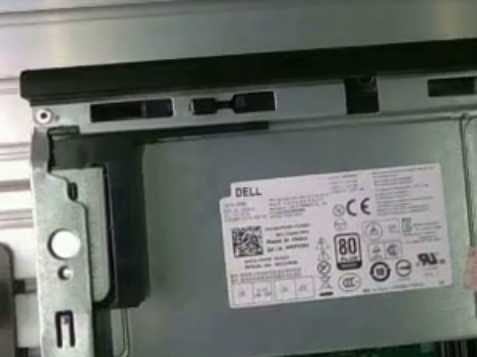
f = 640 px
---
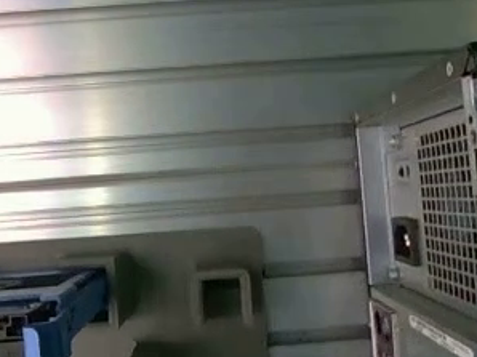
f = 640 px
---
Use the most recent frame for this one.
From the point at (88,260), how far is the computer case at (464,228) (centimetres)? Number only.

19.8

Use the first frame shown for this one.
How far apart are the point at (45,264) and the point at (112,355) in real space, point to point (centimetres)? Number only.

4.0

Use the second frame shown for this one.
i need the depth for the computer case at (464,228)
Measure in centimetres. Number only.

26.2

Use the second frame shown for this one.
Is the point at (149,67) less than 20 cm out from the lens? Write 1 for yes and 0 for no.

0

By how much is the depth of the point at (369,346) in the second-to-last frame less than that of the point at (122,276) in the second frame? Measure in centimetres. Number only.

12.8

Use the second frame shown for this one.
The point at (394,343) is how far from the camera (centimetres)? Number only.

31.8

